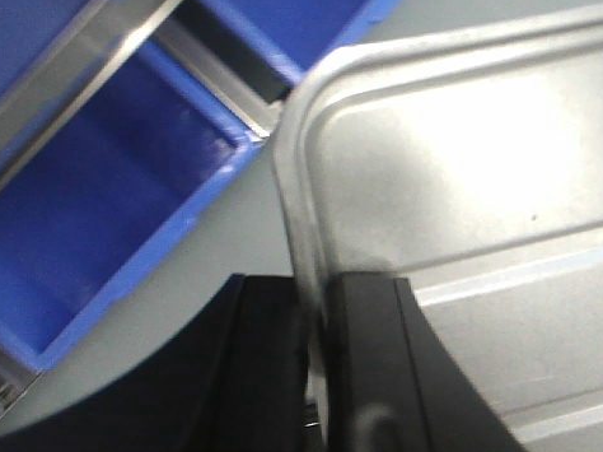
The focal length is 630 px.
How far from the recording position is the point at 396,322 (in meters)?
0.10

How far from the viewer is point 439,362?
0.291ft

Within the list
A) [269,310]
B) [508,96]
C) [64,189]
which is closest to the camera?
[269,310]

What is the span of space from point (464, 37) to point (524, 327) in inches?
2.48

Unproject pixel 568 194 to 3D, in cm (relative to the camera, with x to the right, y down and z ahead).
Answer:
(5.5, -0.7, 13.0)

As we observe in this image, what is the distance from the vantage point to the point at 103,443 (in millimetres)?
64

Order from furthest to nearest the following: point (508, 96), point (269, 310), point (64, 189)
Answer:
point (64, 189) → point (508, 96) → point (269, 310)

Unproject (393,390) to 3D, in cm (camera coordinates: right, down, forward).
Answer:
(1.2, 2.1, 8.2)

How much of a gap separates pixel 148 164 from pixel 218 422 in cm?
83.1

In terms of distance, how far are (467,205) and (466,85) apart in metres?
0.02

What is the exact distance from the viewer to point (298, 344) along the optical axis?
0.310 ft

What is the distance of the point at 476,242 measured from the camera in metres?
0.13

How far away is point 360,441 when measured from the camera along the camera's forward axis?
0.07 meters

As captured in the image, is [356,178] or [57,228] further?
[57,228]

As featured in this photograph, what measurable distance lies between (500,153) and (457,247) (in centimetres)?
2.1

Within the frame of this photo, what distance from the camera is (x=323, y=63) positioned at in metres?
0.12

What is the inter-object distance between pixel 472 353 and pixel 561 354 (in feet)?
0.07

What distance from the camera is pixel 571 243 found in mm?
133

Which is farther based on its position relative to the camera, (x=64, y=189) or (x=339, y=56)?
(x=64, y=189)

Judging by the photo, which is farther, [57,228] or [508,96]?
[57,228]

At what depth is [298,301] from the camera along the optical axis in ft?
0.34

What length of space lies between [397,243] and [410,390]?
0.05 m

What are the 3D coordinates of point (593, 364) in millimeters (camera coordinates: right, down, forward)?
(65, 31, 142)
